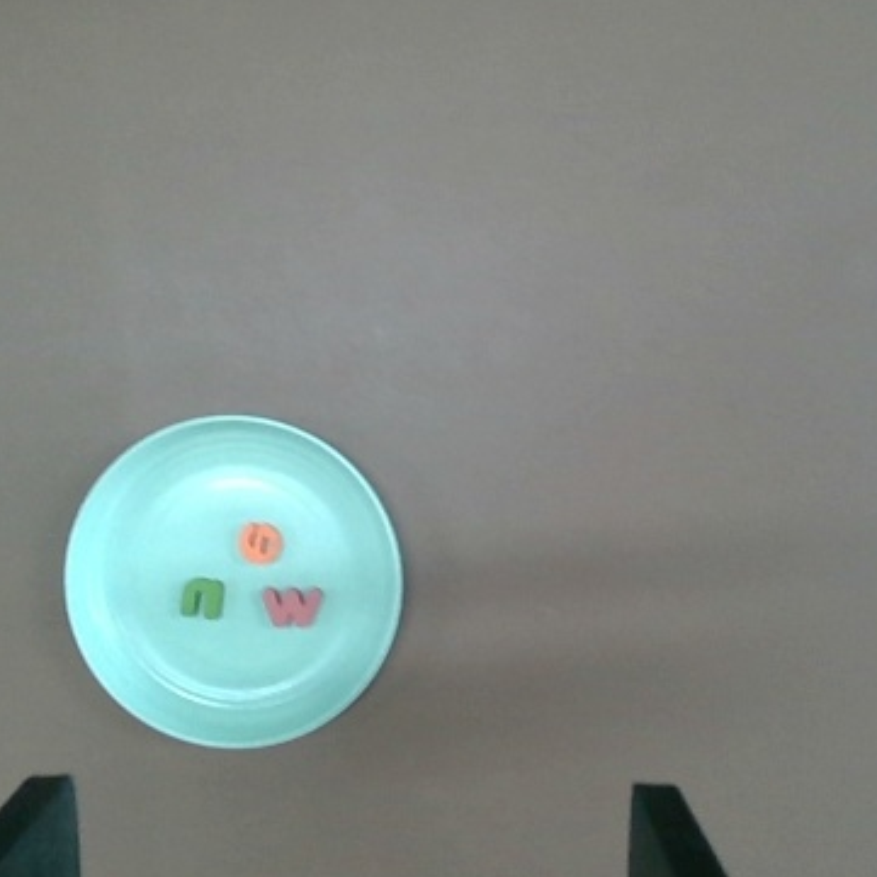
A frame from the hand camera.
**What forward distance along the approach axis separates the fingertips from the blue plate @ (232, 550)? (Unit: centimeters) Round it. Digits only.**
41

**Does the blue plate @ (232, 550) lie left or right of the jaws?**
left

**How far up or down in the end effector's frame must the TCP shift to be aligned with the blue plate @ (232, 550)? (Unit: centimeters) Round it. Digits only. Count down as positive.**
4

